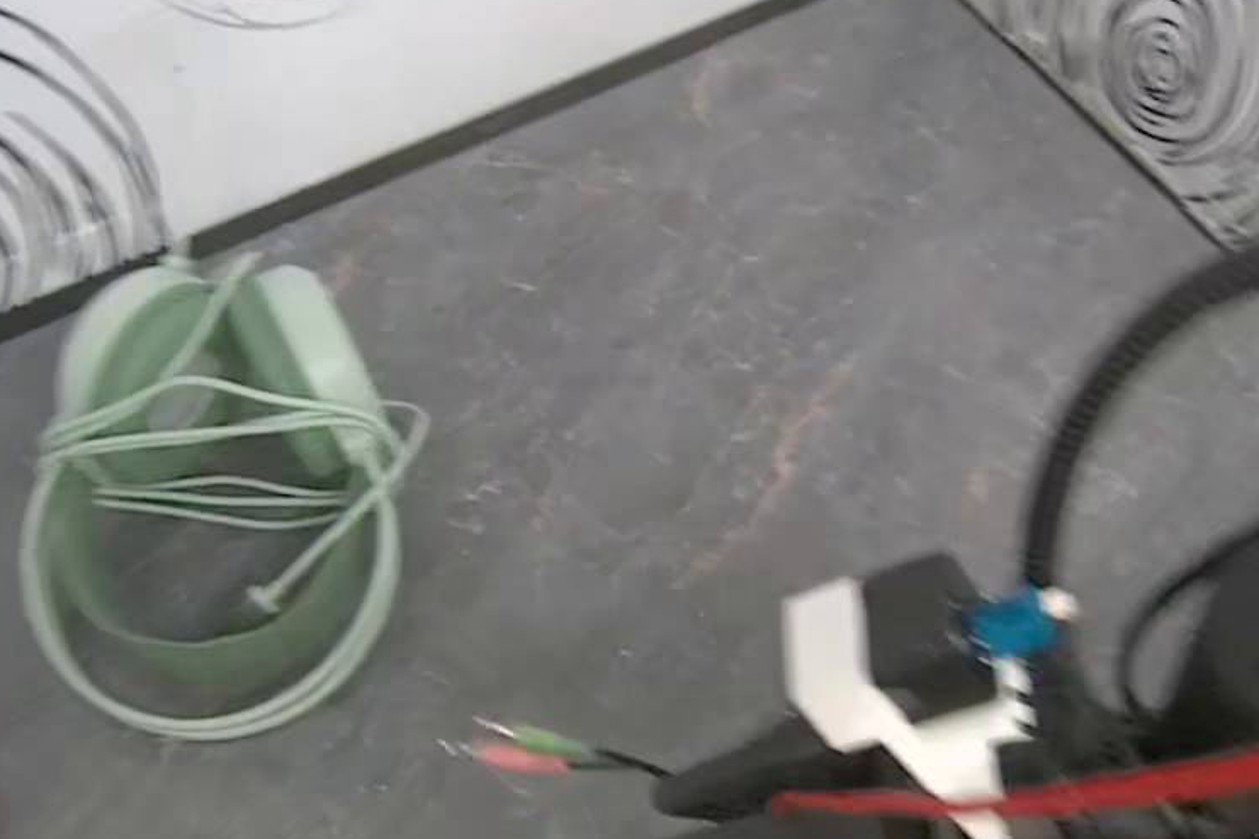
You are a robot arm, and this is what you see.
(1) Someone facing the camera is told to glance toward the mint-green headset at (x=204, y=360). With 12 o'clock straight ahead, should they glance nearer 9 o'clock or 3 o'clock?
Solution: 3 o'clock.
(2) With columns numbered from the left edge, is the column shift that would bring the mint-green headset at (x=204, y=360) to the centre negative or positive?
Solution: Positive.
